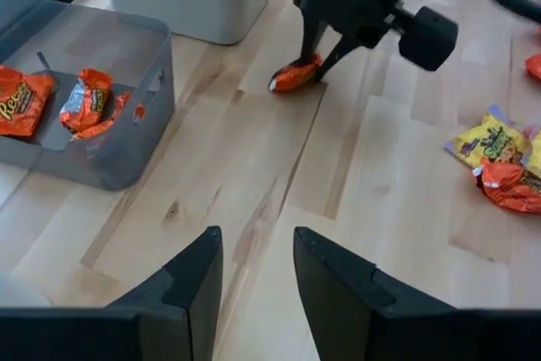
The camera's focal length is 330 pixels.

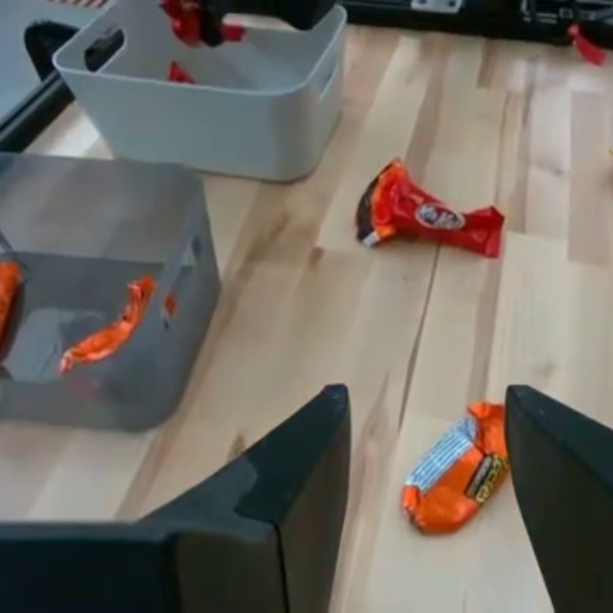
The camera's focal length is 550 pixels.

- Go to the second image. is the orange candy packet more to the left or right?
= right
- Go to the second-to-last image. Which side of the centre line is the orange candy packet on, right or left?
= right
